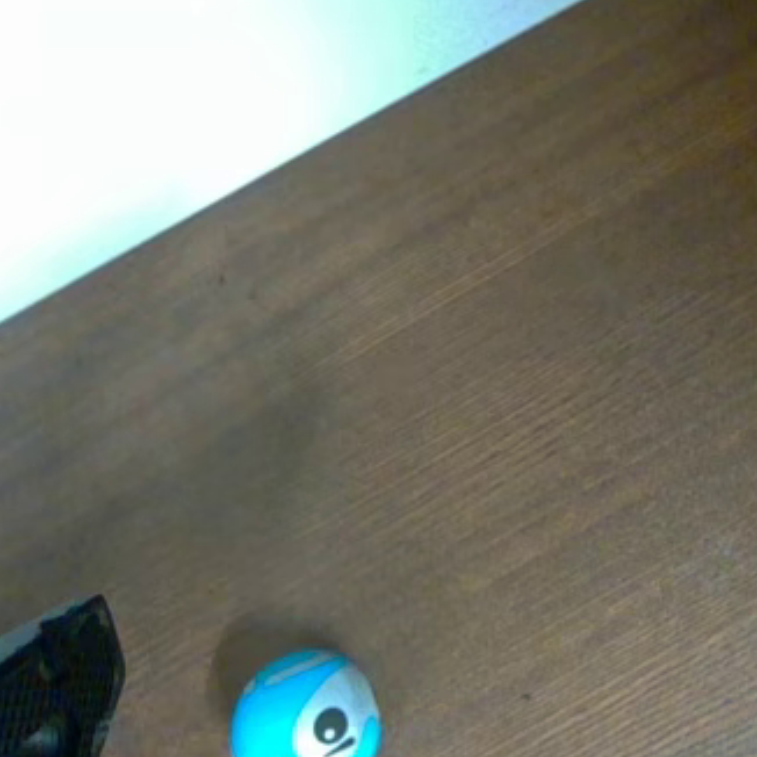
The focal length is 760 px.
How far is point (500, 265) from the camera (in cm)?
41.5
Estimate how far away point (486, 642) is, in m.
0.336
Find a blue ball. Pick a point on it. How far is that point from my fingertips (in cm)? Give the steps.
Where the fingertips would meet: pixel (479, 638), depth ≈ 9.5 cm
Blue ball: pixel (309, 727), depth ≈ 28.1 cm
Ahead = object depth − fingertip depth = 28.1 − 9.5 = 18.6 cm
Right of the fingertips ≈ -6.4 cm
Down from the fingertips ≈ 10.2 cm
Straight-line distance = √(ahead² + right² + down²) = √(18.6² + (-6.4)² + 10.2²) = 22.2 cm
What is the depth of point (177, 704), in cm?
34.8
